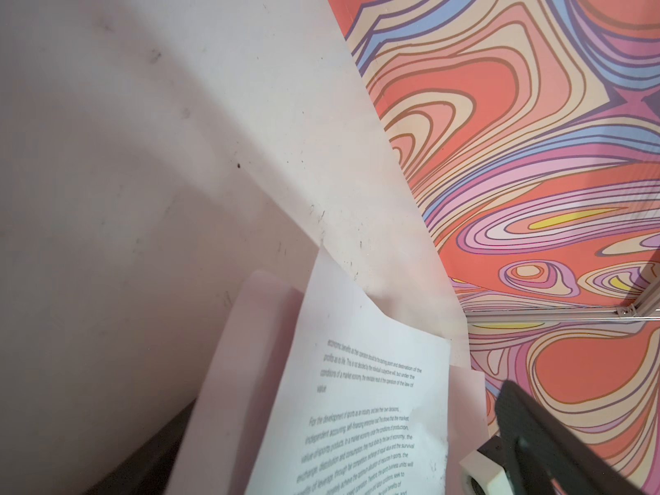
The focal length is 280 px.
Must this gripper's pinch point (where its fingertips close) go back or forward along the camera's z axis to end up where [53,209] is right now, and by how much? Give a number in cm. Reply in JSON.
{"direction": "back", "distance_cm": 1.8}

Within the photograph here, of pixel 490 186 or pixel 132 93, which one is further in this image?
pixel 490 186

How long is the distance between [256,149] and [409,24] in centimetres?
24.0

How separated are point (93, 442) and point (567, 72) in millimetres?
443

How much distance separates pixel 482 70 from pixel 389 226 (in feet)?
0.637

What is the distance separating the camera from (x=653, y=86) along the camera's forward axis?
274mm

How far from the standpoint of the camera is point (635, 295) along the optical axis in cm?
65.6

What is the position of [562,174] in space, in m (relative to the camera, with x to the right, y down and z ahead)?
(0.358, -0.105, 0.389)

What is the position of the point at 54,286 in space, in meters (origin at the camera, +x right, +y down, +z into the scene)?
(-0.066, 0.009, 0.075)

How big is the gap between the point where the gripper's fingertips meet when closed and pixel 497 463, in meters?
0.184

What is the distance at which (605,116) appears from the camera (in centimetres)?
30.9

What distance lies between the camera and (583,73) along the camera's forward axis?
276 millimetres

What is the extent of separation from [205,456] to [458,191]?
18.36 inches

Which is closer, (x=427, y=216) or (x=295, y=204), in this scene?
(x=295, y=204)

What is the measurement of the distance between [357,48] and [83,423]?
338 mm

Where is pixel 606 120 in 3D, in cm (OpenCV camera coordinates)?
(35.0, -15.1, 31.3)

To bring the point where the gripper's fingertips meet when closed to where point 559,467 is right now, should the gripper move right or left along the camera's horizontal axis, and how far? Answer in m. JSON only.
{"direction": "right", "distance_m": 0.045}

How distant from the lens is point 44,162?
76 millimetres

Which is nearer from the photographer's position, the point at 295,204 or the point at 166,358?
the point at 166,358

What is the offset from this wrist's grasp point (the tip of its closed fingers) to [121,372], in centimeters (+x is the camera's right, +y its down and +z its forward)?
(-6.6, -1.7, -1.1)

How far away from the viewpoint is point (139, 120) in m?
0.095

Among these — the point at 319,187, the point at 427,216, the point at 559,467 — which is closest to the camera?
the point at 559,467

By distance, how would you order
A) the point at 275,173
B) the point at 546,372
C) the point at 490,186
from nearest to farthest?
the point at 275,173, the point at 490,186, the point at 546,372

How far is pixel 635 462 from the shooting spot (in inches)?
22.84

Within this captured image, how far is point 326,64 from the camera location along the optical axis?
0.215 metres

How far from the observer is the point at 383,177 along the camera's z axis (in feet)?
0.992

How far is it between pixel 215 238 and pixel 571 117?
0.432 meters
